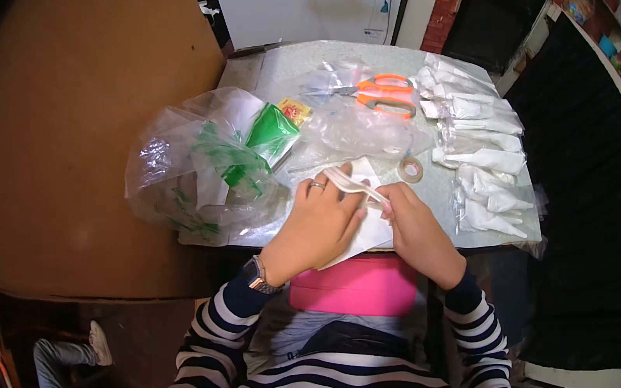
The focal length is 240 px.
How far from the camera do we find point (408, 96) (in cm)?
38.1

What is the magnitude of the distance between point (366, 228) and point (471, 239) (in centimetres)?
16.6

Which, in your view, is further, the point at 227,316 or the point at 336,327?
the point at 336,327

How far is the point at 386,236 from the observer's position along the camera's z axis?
0.306m

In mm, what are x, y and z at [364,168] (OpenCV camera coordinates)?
(78, -38, 344)

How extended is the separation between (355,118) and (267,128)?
5.15 inches

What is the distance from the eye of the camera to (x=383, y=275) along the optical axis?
404 millimetres

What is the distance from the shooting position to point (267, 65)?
0.433 metres

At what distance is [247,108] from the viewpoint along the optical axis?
32.7 centimetres

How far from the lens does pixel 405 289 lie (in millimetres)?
402

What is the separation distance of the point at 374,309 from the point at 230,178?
34.0 centimetres

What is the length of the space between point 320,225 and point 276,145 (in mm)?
143

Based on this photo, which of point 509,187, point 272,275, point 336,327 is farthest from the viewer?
point 336,327

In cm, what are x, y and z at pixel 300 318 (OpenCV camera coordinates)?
(-2.1, 23.5, 40.9)

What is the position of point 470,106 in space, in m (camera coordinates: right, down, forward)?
(0.246, -0.140, 0.293)

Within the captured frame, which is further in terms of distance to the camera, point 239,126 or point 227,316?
point 239,126

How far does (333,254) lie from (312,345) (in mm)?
238

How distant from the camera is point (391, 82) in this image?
0.387 m

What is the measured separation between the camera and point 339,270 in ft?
1.340

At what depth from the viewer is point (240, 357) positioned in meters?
0.378

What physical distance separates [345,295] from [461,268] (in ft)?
0.748

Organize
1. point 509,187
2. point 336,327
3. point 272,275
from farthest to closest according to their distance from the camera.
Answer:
1. point 336,327
2. point 509,187
3. point 272,275
